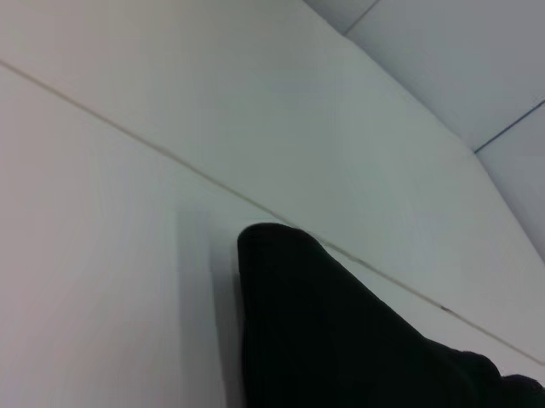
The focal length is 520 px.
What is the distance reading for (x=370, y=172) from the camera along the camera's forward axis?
53.3 centimetres

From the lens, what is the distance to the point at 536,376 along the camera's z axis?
0.508 meters

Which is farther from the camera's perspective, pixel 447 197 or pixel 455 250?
pixel 447 197

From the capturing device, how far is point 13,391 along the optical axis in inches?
6.03

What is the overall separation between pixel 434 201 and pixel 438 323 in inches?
10.02

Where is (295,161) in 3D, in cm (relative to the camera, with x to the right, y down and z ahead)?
(2.3, -3.7, 41.3)

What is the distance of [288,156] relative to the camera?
1.336 ft

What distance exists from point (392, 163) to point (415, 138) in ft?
0.626

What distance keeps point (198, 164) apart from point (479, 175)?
0.787 metres

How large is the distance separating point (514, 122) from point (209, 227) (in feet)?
3.087

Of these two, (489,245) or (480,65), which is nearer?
(489,245)

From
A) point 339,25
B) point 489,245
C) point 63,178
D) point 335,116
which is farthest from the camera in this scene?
point 339,25

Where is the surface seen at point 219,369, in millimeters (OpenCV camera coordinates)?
(-20, 68, 217)

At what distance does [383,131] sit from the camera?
67.1 cm

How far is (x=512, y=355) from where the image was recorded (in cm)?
49.6

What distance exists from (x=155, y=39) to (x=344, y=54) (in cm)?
47.0

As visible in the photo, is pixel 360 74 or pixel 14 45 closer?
pixel 14 45

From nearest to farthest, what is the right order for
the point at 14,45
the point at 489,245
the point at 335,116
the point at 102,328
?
the point at 102,328
the point at 14,45
the point at 335,116
the point at 489,245

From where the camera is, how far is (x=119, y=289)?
0.675 ft

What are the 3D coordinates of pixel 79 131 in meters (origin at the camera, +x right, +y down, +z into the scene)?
(-0.089, -0.036, 0.249)

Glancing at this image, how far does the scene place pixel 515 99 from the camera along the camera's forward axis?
1004 millimetres

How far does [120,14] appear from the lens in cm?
35.6

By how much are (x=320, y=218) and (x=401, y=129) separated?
1.375 feet
